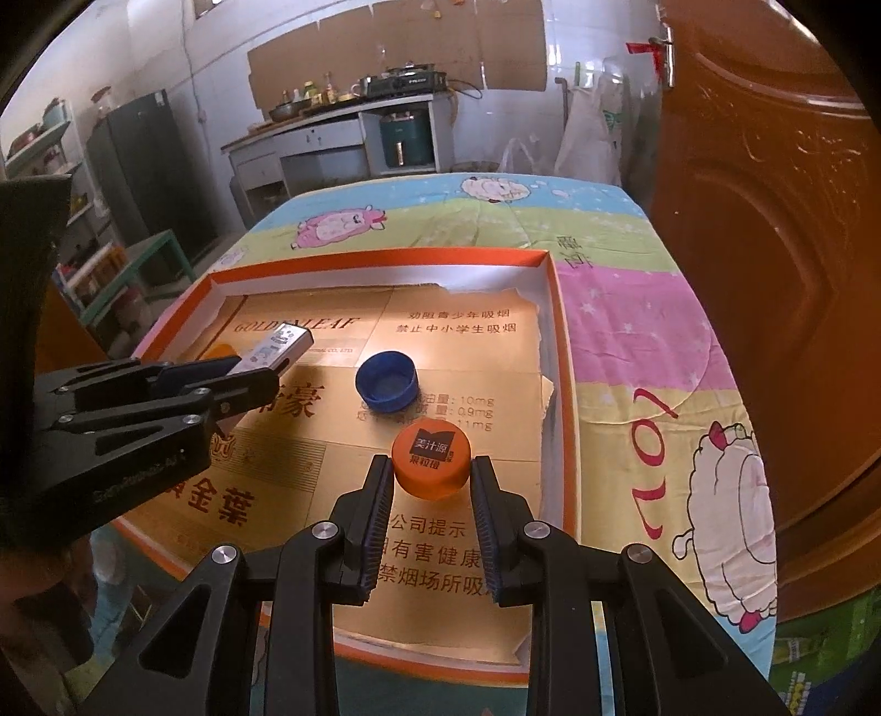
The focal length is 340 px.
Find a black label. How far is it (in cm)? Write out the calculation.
Location: (430, 445)
Opposite edges: (414, 440), (450, 447)
Span in the image = √((450 − 414)² + (447 − 440)²) = 37 px
Actual span ≈ 1.4 cm
Depth = focal length × actual span ÷ span in the image = 340 × 1.4 ÷ 37 = 12.9 cm
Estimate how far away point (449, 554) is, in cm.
12.5
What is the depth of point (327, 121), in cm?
118.9
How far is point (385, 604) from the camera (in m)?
0.114
